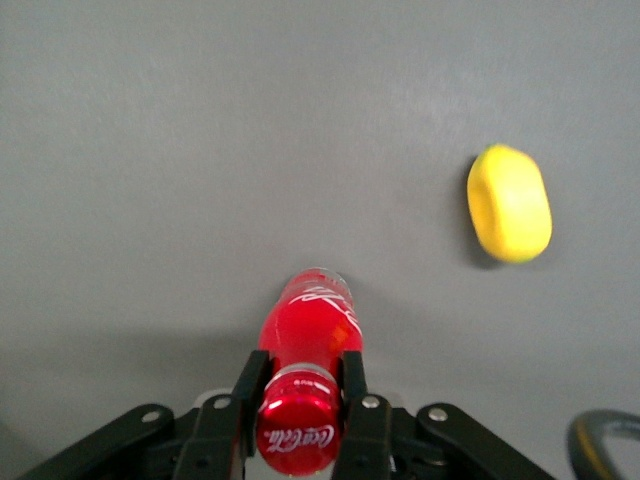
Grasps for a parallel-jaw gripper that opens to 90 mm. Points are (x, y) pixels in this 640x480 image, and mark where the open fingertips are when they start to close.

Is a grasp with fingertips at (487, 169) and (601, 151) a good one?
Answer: No

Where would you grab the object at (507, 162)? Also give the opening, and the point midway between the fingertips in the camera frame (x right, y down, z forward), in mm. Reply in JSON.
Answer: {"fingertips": [[445, 214], [552, 194]], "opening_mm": 83, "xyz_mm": [132, -27, 292]}

